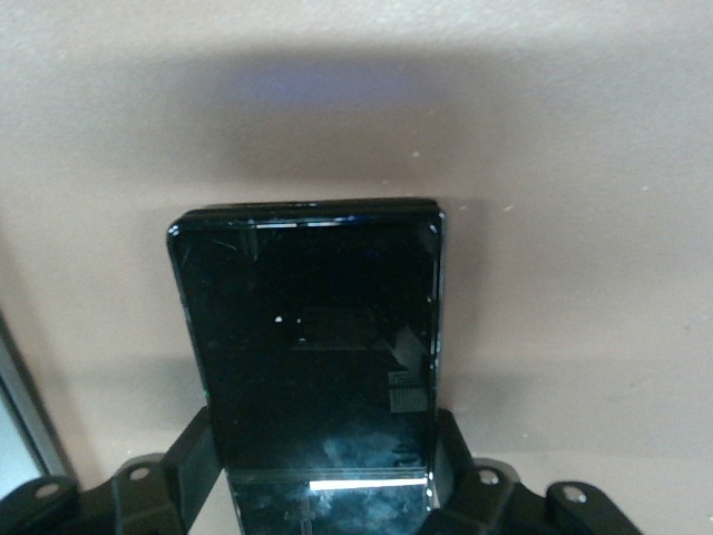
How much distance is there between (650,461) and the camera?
147 millimetres

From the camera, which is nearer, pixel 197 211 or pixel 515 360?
pixel 197 211

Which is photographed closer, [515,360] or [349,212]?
[349,212]

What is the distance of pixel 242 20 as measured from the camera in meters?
0.101

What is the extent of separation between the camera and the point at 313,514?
142mm

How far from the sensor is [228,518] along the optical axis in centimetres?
17.7

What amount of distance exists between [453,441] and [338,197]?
0.261ft

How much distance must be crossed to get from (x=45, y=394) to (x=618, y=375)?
19.7 cm

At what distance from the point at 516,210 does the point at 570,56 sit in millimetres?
38

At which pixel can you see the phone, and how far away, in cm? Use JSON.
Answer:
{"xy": [318, 362], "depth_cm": 11.9}

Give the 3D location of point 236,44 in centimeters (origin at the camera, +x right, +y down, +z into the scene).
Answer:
(-2.9, -5.4, 10.3)

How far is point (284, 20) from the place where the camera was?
3.94 inches

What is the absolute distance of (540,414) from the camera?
142 millimetres

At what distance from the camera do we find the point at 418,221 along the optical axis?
0.102m

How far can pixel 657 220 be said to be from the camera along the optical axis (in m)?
0.112

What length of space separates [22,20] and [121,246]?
0.060 meters

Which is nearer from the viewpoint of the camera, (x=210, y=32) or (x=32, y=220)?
(x=210, y=32)

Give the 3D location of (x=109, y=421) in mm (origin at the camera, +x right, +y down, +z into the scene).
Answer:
(-93, 57, 159)
